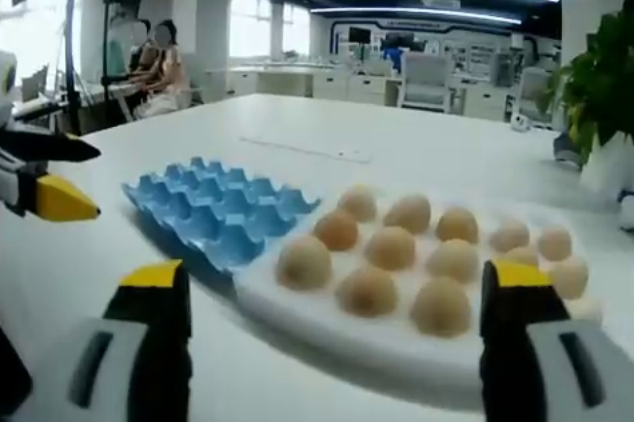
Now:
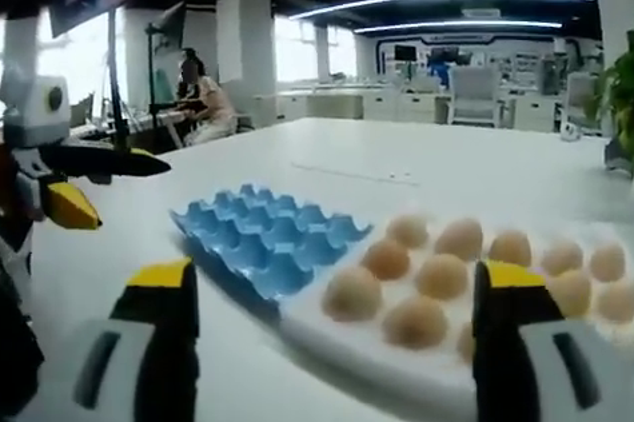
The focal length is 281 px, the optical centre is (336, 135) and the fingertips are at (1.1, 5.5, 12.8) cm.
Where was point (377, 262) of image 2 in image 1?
[327, 234]
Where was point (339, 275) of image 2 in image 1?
[290, 246]
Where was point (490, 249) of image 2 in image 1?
[437, 224]
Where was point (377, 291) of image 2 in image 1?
[327, 261]
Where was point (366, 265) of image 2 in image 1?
[316, 237]
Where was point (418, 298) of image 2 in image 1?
[369, 268]
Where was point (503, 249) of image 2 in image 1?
[451, 225]
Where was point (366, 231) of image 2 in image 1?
[315, 205]
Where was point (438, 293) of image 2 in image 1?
[388, 264]
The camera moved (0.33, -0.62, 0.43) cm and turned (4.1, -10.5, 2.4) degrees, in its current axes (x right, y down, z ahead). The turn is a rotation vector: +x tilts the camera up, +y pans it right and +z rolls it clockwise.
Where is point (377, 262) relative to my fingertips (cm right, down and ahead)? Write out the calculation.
In image 1: (327, 234)
Lens distortion: small
Without the rotation = (327, 234) rotated by (-4.1, 10.5, -2.4) degrees = (384, 258)
Shift in x = 384 − 377 = 7 px, too small to triangulate
Depth ≈ 20.5 cm
Right of the camera ≈ 3.3 cm
Down from the camera ≈ 10.1 cm
Offset = (right, down, depth) − fingertips = (3.3, 10.1, 20.5) − (1.1, 5.5, 12.8) = (2.2, 4.6, 7.7) cm
Would the fingertips close on that exact spot? no
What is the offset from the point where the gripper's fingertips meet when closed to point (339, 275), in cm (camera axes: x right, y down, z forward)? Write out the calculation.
In image 1: (290, 246)
Lens distortion: too large to triangulate
Depth ≈ 17.6 cm
Right of the camera ≈ 0.2 cm
Down from the camera ≈ 9.7 cm
Offset = (right, down, depth) − fingertips = (0.2, 9.7, 17.6) − (1.1, 5.5, 12.8) = (-0.9, 4.2, 4.8) cm
Would the fingertips close on that exact spot? no
